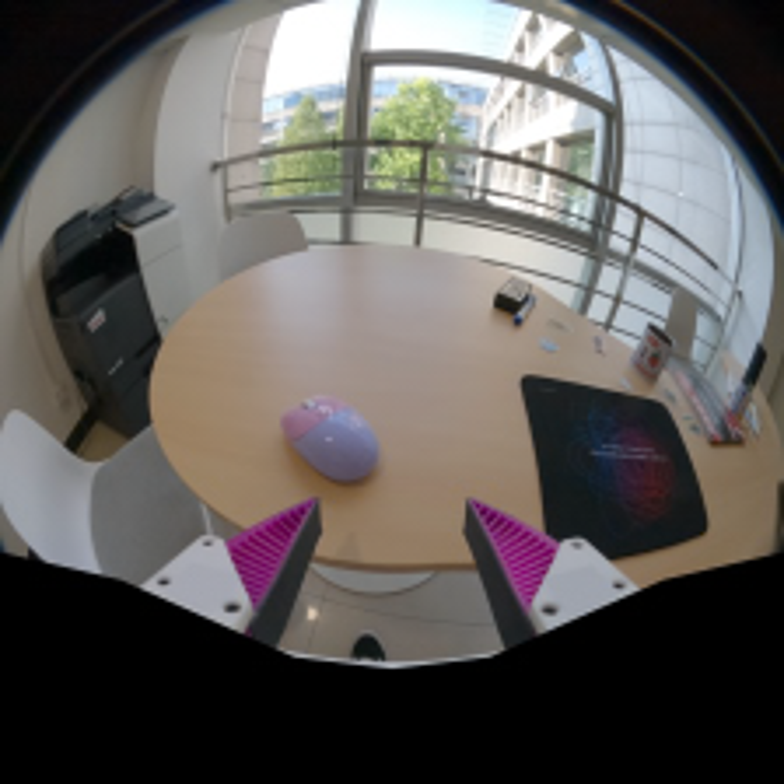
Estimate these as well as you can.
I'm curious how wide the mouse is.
approx. 6 centimeters
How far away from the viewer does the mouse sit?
approx. 24 centimeters
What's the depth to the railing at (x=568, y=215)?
approx. 129 centimeters
